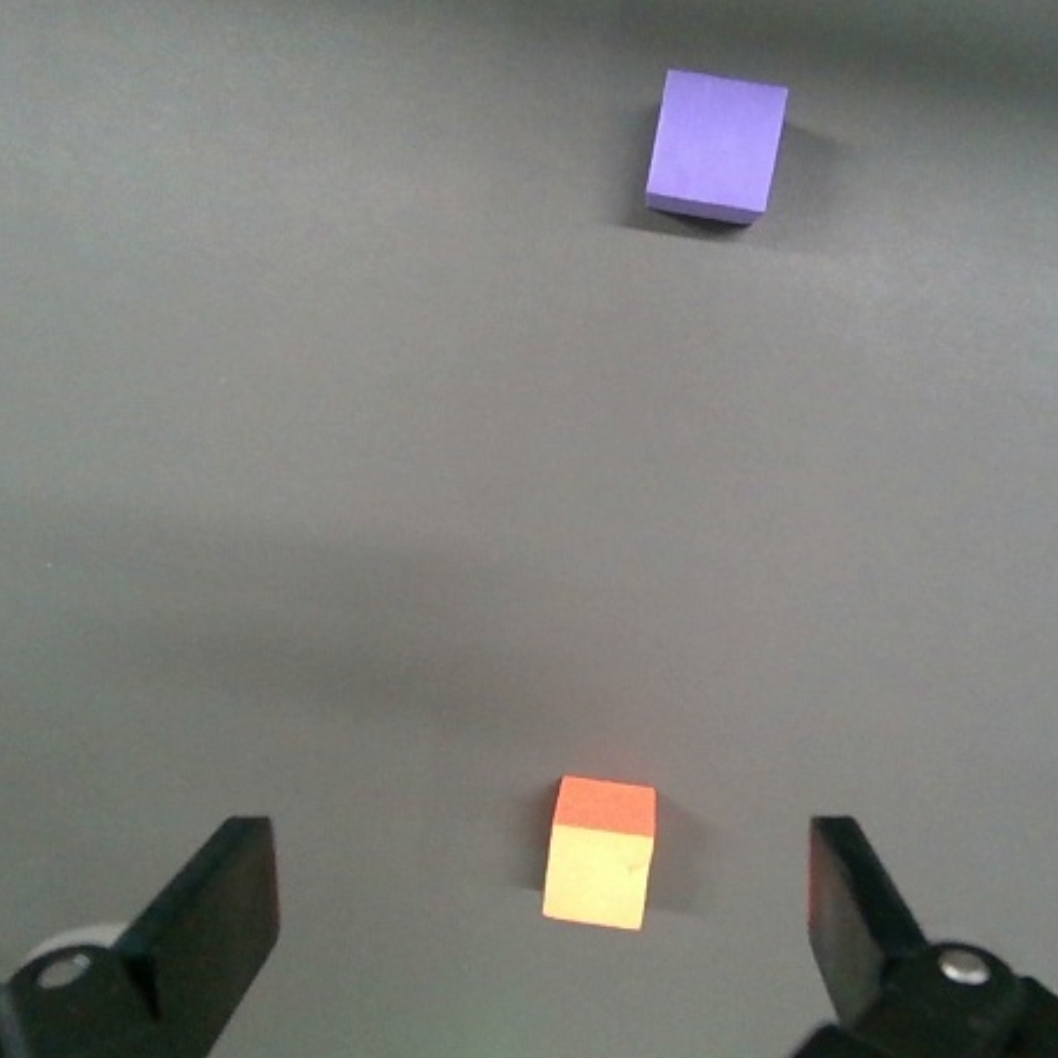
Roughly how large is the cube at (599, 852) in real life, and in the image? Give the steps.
Physical size ≈ 8.2 cm
Edges: (590, 921), (610, 784)
Size in pixels = √((610 − 590)² + (921 − 784)²) = 138 px
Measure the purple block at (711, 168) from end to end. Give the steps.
Physical size ≈ 6.8 cm
Edges: (703, 217), (728, 79)
Size in pixels = √((728 − 703)² + (217 − 79)²) = 140 px
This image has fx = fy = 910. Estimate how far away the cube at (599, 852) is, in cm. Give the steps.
Depth = focal length × physical size / size in pixels = 910 × 8.2 / 138 = 54.1 cm
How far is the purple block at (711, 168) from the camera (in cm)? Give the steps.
Depth = focal length × physical size / size in pixels = 910 × 6.8 / 140 = 44.2 cm
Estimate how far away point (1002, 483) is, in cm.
53.3
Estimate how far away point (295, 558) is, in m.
0.572
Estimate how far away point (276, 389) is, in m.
0.552
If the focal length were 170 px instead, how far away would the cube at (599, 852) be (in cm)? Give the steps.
Depth = focal length × physical size / size in pixels = 170 × 8.2 / 138 = 10.1 cm
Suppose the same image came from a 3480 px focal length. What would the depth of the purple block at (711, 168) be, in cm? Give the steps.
Depth = focal length × physical size / size in pixels = 3480 × 6.8 / 140 = 169.0 cm
